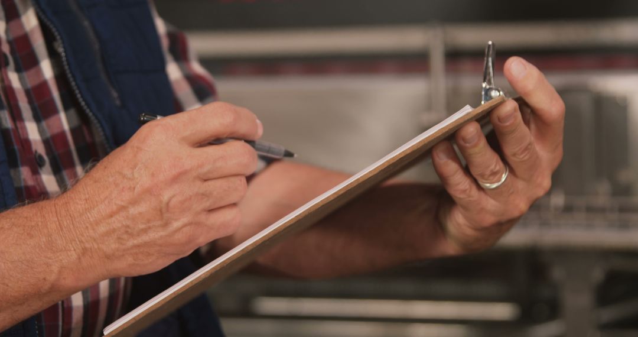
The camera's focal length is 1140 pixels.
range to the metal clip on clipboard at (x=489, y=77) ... 850 mm
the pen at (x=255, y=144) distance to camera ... 886 mm
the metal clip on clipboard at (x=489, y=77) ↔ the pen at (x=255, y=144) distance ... 187 mm
